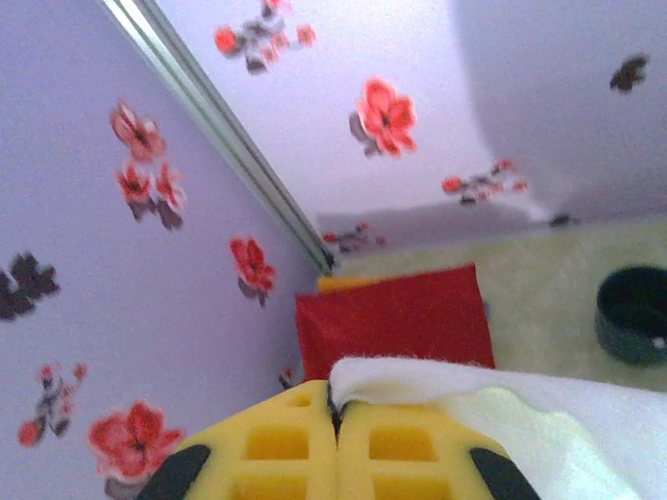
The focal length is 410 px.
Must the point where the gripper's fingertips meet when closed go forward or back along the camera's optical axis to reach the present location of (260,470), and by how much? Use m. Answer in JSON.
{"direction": "back", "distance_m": 0.037}

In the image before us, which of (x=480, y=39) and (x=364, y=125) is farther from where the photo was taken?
(x=364, y=125)

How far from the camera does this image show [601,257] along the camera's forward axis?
0.550 meters

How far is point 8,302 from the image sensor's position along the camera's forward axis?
12.20 inches

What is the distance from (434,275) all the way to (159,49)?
1.395 ft

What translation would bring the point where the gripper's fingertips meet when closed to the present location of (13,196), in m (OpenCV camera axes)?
(-0.255, -0.072, 0.226)

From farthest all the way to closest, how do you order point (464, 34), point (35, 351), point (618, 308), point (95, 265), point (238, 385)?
1. point (238, 385)
2. point (618, 308)
3. point (464, 34)
4. point (95, 265)
5. point (35, 351)

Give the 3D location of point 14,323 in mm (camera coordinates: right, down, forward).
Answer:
(-245, 57, 311)

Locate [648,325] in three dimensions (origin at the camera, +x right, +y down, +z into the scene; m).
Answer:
(0.364, 0.088, 0.468)

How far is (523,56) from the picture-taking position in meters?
0.430

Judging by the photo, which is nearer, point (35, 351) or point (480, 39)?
point (35, 351)

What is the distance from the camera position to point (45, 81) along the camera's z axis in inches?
13.93

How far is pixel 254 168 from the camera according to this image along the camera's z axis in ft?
1.941

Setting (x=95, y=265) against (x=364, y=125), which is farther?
(x=364, y=125)

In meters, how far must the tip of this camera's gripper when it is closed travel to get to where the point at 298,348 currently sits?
0.610

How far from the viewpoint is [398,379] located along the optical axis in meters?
0.078

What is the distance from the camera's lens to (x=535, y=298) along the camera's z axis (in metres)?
0.554

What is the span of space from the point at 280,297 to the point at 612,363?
0.453 metres

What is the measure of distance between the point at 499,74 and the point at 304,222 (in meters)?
0.374

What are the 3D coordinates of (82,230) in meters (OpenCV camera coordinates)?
(-0.228, -0.017, 0.370)

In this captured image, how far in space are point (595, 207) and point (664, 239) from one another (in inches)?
3.52

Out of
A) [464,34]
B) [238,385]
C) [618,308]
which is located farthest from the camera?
[238,385]

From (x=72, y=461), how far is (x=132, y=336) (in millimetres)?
114

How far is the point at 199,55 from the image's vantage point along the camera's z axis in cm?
48.3

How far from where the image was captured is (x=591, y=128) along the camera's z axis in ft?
1.588

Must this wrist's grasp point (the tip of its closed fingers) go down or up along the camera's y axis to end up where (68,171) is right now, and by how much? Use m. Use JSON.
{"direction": "up", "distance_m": 0.100}

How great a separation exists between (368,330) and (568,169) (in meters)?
0.339
